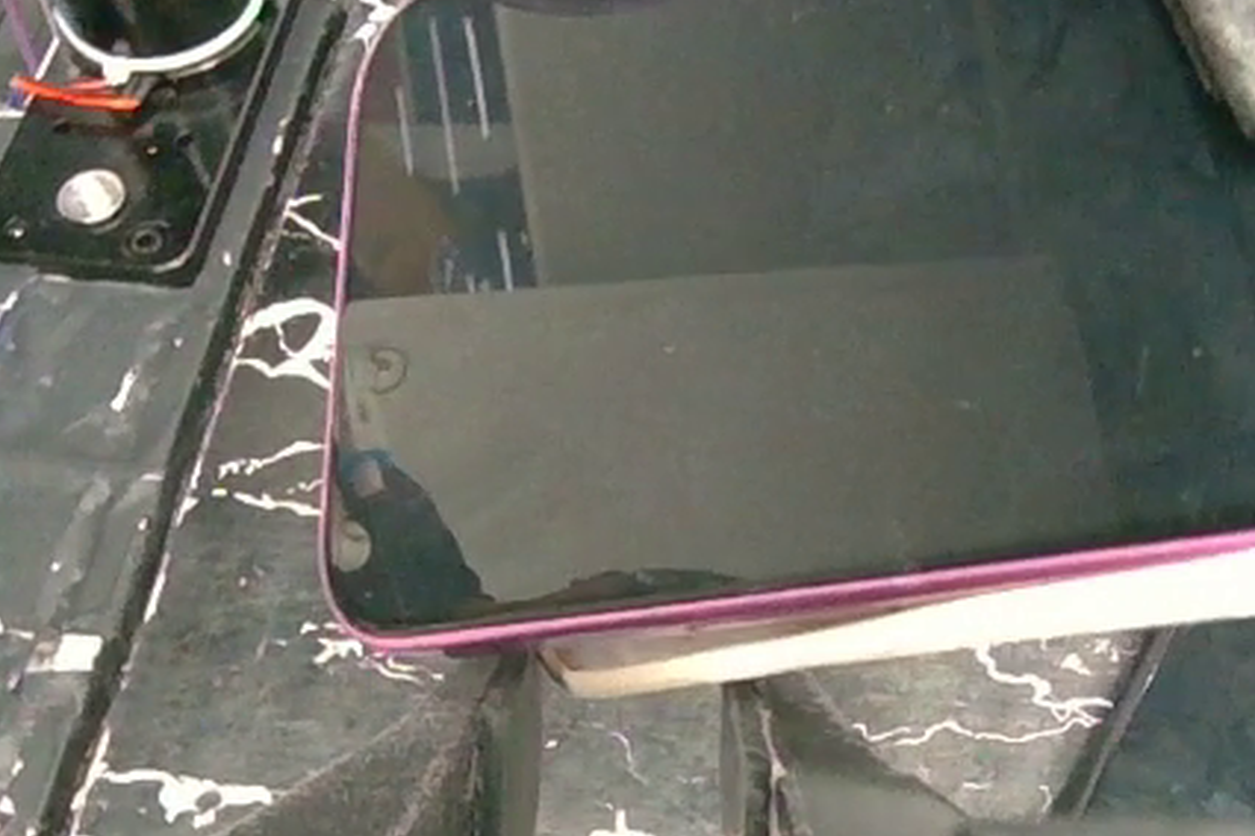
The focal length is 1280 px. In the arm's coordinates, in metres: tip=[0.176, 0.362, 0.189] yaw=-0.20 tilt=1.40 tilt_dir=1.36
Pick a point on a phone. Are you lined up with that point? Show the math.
Phone: at (855, 307)
Spot straight below the gripper: (630, 647)
Offset right in the image ≈ 0.017 m
Offset up in the image ≈ -0.003 m
Image right, in the arm's axes = (cos(yaw), sin(yaw)) = (cos(-0.20), sin(-0.20)) = (0.980, -0.199)
Image up, in the arm's axes = (-sin(yaw), cos(yaw)) = (0.199, 0.980)
Move = offset right × image right + offset up × image up = 0.017 × (0.980, -0.199) + (-0.003) × (0.199, 0.980) = (0.016, -0.006) m
Target = tip + move = (0.176, 0.362) + (0.016, -0.006) = (0.192, 0.356) m
Distance to move = √(0.016² + (-0.006)²) = 0.017 m
Lined up (within 0.02 m)? 0.017 < 0.02, so yes
